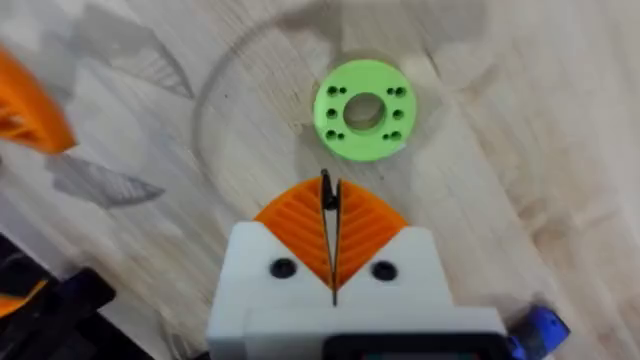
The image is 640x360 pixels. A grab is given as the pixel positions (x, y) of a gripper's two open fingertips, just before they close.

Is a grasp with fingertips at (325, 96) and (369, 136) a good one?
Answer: No

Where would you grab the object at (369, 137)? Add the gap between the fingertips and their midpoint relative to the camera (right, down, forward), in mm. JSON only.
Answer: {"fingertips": [[363, 109], [419, 80]], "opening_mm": 54, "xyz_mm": [59, -71, 325]}

